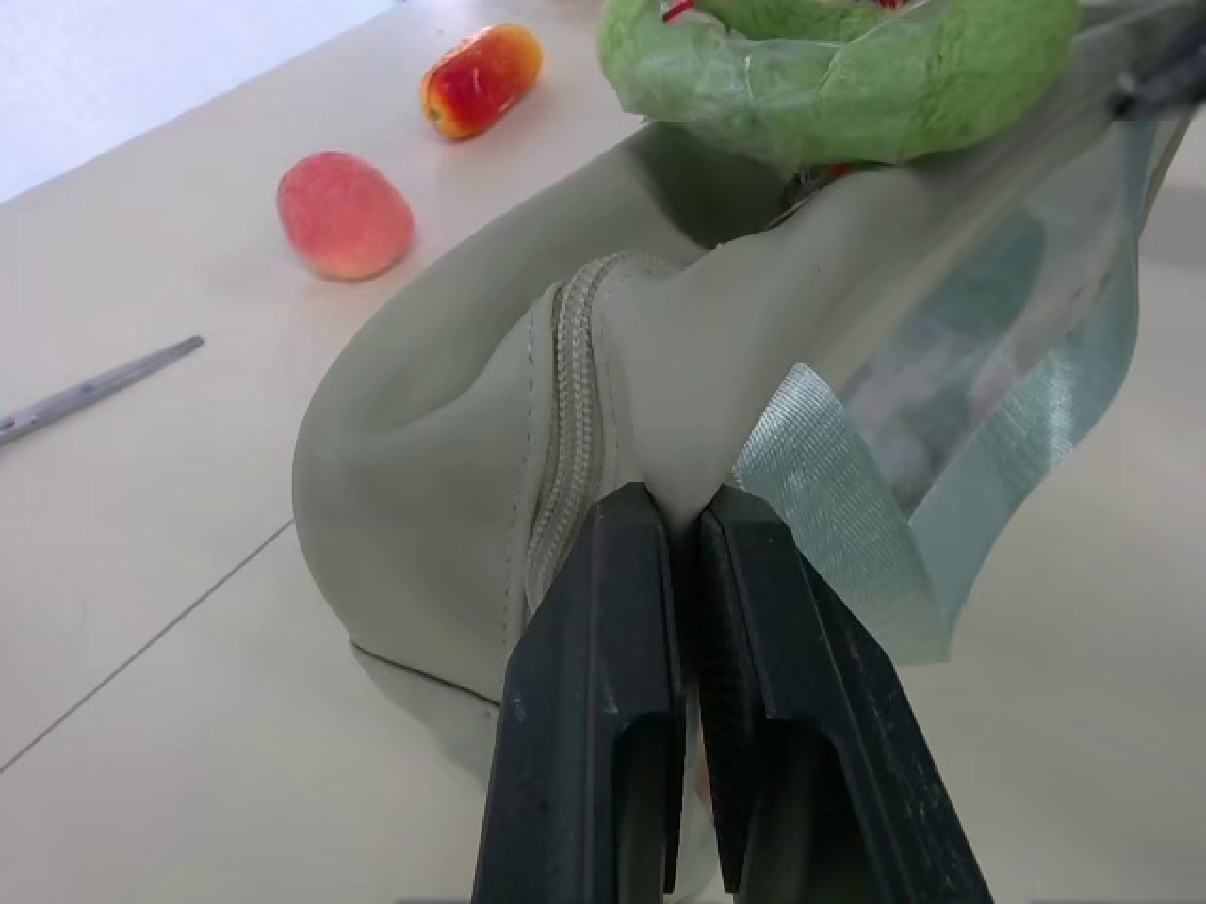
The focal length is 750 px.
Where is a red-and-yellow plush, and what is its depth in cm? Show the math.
Location: (479, 74)
Edge pixels: (454, 50), (507, 108)
Apparent size = sqrt((507 - 454)^2 + (108 - 50)^2) = 79 px
Actual size ≈ 4.6 cm
Depth = focal length * actual size / apparent size = 750 * 4.6 / 79 = 43.7 cm
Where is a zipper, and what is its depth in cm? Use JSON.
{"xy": [564, 432], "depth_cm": 10.5}
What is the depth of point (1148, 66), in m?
0.159
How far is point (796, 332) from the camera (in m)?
0.106
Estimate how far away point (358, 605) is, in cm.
13.6
